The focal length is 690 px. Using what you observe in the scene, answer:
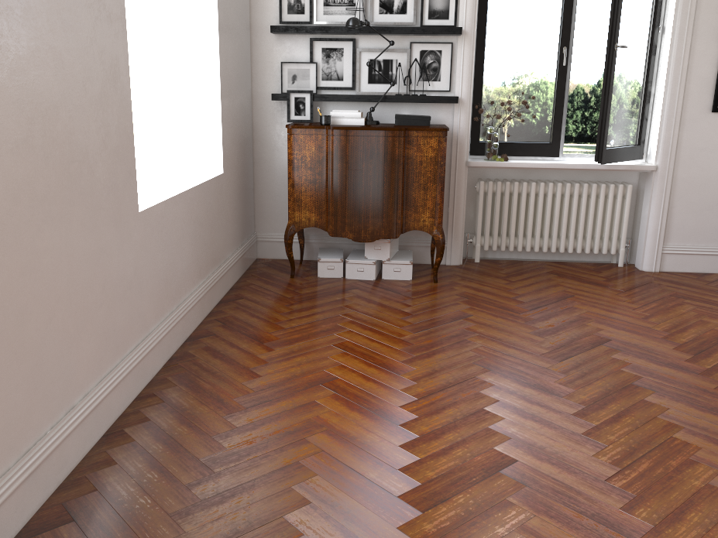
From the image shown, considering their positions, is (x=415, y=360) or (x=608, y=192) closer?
(x=415, y=360)

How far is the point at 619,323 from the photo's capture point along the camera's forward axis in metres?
4.57

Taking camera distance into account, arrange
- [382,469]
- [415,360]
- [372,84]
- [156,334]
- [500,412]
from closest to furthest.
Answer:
[382,469]
[500,412]
[156,334]
[415,360]
[372,84]

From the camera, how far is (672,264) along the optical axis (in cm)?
591

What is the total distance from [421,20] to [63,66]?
357 centimetres

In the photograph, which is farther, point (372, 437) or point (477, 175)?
point (477, 175)

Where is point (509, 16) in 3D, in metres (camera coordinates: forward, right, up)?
(5.76, 1.25, 2.10)

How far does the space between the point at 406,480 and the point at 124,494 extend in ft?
3.51

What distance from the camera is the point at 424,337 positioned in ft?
14.0

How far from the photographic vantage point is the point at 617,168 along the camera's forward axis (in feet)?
18.7

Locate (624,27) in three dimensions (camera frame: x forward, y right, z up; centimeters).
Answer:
(532, 204, 186)

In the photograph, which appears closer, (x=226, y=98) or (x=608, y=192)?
(x=226, y=98)

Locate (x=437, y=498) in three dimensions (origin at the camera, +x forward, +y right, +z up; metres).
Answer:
(2.57, 0.29, -0.86)

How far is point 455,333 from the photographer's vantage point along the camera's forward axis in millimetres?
4326

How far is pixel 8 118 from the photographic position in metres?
2.22

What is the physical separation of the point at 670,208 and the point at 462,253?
5.79 ft

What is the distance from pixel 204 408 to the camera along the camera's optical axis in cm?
325

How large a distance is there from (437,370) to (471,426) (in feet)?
2.14

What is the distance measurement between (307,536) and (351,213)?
3.23 metres

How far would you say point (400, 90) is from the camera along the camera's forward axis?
5667 millimetres

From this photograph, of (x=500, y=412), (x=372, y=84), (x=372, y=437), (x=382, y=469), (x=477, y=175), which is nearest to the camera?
(x=382, y=469)

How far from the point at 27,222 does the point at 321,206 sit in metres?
3.12

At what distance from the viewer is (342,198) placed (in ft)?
17.2
